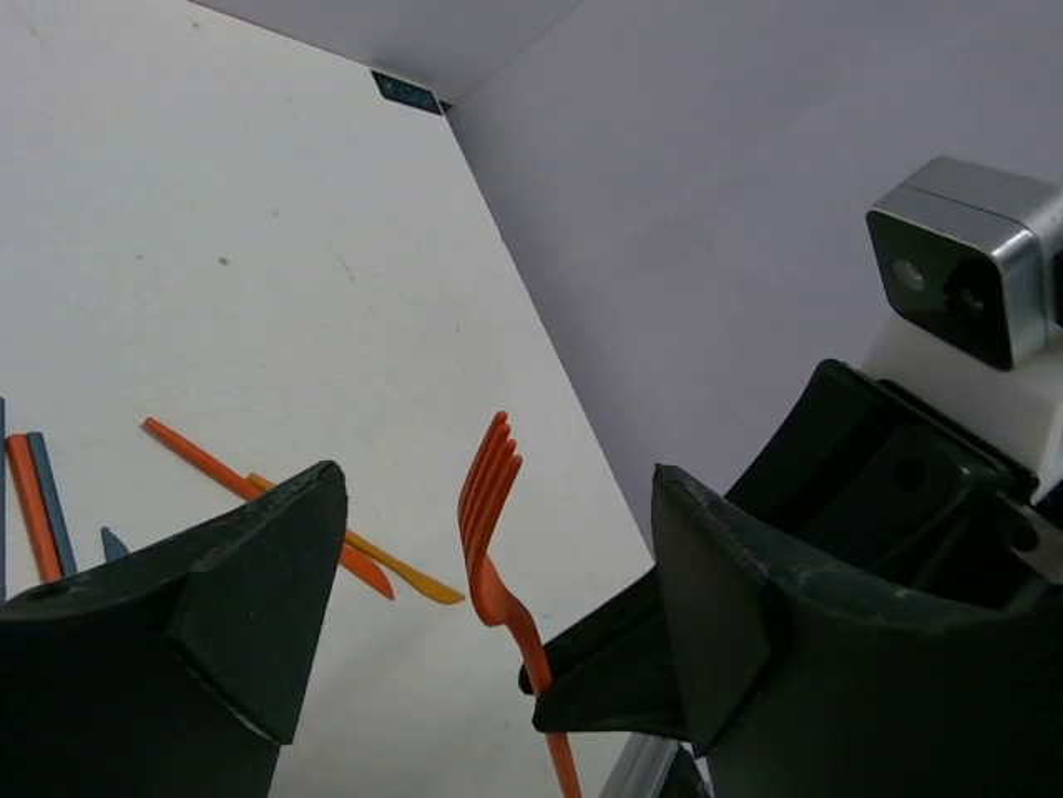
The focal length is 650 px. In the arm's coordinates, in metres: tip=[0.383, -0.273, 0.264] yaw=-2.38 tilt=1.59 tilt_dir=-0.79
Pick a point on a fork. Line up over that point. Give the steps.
Fork: pixel (485, 524)
Spot straight below the gripper: (43, 687)
Offset right in the image ≈ -0.005 m, after correcting for the viewing angle (in raw pixels, the point is right of the landing spot)
Offset up in the image ≈ -0.015 m, after correcting for the viewing angle (in raw pixels, the point is above the landing spot)
Image right, in the arm's axes = (cos(yaw), sin(yaw)) = (cos(-2.38), sin(-2.38)) = (-0.724, -0.690)
Image up, in the arm's axes = (-sin(yaw), cos(yaw)) = (0.690, -0.724)
Move = offset right · image right + offset up · image up = -0.005 · (-0.724, -0.690) + (-0.015) · (0.690, -0.724) = (-0.007, 0.014) m
Target = tip + move = (0.383, -0.273) + (-0.007, 0.014) = (0.376, -0.259) m
Length of the move = √((-0.007)² + 0.014²) = 0.016 m
Lined up to begin with (within 0.02 m)? 0.016 < 0.02, so yes
